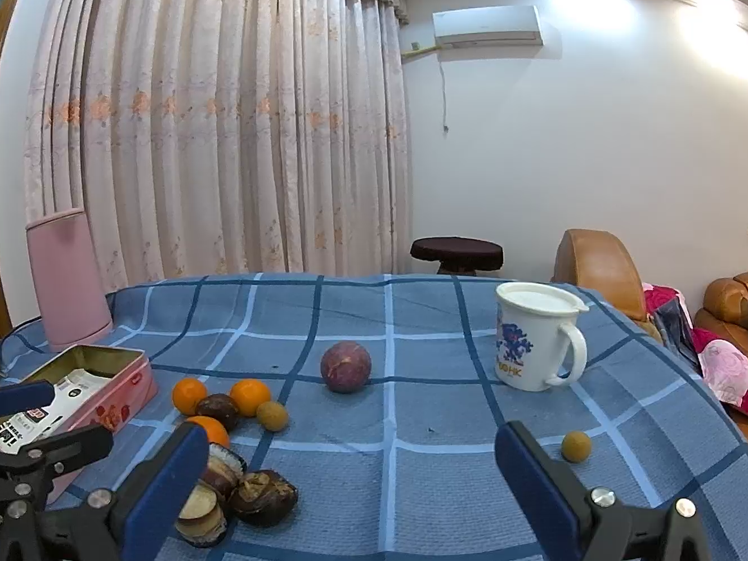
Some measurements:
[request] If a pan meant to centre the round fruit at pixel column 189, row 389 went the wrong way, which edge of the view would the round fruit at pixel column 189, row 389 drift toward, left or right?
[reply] left
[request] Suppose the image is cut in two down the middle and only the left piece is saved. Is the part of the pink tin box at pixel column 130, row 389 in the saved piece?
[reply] yes
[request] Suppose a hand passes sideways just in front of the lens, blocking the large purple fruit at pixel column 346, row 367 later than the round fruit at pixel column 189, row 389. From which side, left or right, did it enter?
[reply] left
